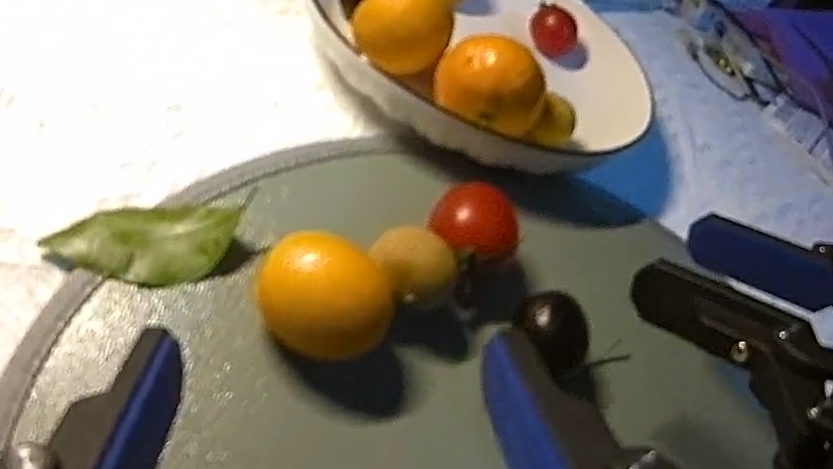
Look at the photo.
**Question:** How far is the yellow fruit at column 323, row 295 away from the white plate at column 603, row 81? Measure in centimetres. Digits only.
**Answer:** 22.2

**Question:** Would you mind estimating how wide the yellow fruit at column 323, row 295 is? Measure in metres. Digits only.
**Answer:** 0.036

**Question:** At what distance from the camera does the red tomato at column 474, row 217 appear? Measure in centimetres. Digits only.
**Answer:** 18.4

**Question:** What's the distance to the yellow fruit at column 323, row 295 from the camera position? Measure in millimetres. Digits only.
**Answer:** 149

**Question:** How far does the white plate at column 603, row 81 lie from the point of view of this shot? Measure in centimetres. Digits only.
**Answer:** 29.6

